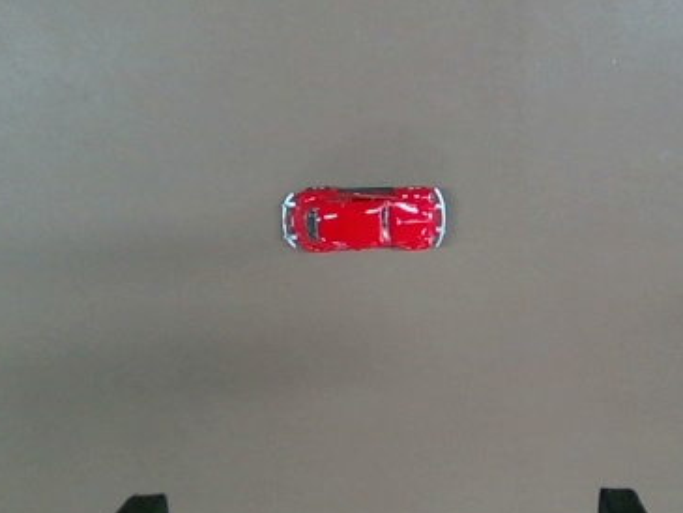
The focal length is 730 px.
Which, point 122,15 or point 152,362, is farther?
point 152,362

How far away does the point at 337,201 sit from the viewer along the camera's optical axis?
0.52m

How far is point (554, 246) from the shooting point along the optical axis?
52.8 cm

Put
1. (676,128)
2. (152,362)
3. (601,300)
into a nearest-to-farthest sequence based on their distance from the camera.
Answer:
1. (676,128)
2. (601,300)
3. (152,362)

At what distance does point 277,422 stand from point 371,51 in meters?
0.29

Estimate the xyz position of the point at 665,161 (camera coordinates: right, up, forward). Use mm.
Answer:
(238, 69, 506)

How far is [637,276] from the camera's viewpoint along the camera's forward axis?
52.6cm

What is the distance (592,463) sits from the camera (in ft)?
1.84

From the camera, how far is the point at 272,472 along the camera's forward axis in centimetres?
59.0

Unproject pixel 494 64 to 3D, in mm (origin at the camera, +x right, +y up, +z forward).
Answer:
(110, 137, 505)

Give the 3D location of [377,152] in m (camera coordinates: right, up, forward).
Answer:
(0.027, 0.076, 0.528)

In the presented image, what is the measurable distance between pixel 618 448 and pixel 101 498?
1.354ft

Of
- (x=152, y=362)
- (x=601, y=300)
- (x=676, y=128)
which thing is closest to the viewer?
(x=676, y=128)

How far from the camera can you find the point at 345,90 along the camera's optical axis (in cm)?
52.1

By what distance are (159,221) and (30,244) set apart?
0.10 metres

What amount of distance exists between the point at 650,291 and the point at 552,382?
10.3 centimetres

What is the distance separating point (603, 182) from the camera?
51.4 cm

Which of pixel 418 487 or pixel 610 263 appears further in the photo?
pixel 418 487

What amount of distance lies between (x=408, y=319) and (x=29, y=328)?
288 millimetres

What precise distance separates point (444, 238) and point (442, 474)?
0.626 feet

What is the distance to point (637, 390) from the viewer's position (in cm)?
54.5

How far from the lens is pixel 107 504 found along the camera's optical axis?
610 mm

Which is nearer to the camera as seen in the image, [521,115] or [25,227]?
[521,115]
